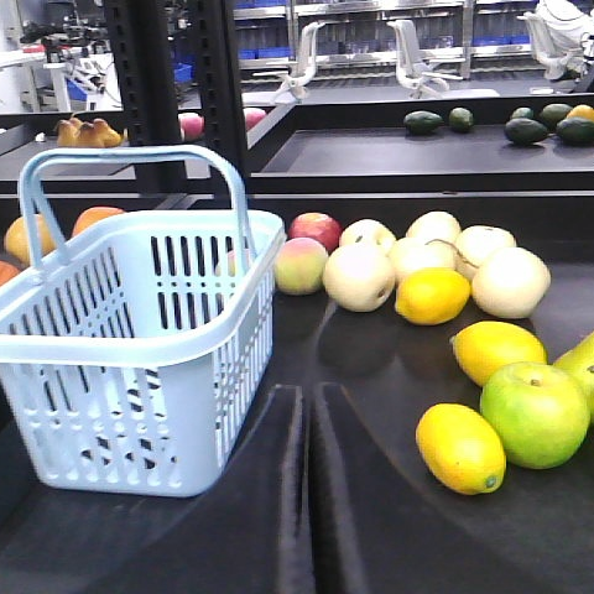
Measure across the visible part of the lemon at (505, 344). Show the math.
Actual size ~ 7.3 cm
Endpoints: (458, 361), (534, 334)
Size in pixels = sqrt((534 - 458)**2 + (361 - 334)**2) = 81 px
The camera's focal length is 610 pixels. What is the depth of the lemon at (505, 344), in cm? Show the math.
Depth = focal length * actual size / size in pixels = 610 * 7.3 / 81 = 55.0 cm
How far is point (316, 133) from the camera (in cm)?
169.0
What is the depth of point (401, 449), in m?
0.518
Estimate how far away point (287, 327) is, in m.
0.727
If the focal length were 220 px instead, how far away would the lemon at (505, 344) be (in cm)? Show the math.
Depth = focal length * actual size / size in pixels = 220 * 7.3 / 81 = 19.8 cm
